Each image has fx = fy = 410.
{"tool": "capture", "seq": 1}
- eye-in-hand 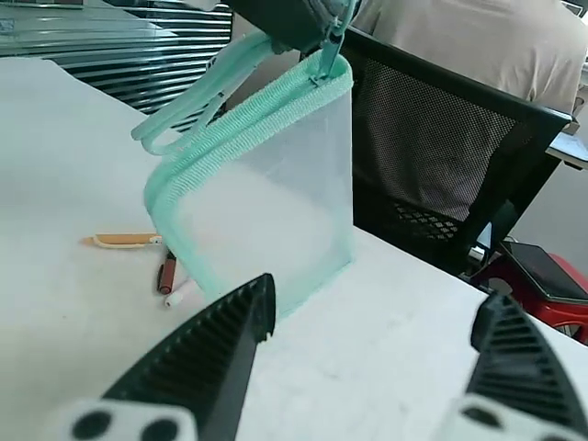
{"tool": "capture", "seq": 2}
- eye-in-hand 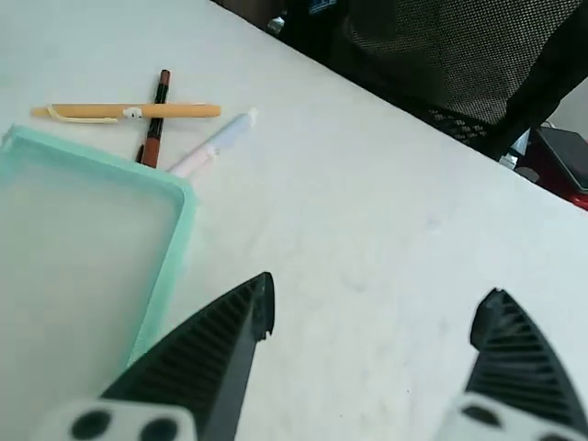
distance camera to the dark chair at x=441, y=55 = 23 in.
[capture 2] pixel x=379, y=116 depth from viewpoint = 18 in.
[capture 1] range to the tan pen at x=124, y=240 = 17 in.
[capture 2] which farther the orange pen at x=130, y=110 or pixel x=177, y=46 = Pixel x=177, y=46.
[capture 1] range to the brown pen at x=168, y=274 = 16 in.
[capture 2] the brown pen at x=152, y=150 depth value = 12 in.
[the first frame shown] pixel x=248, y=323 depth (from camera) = 4 in.
